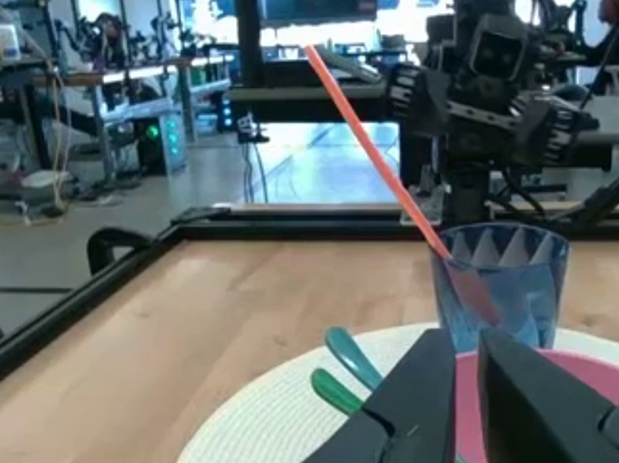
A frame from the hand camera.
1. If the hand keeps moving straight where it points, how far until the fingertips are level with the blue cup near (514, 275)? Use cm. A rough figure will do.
24 cm
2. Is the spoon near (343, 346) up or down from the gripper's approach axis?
down
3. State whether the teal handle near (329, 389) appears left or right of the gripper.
left
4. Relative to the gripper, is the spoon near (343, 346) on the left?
yes
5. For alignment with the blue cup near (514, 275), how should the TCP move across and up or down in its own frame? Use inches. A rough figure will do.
2 in right and 3 in down
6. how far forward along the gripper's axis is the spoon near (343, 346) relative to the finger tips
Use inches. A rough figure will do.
7 in
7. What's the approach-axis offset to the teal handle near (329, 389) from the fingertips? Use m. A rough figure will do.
0.14 m
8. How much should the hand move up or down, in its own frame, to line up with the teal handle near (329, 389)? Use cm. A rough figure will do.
10 cm down
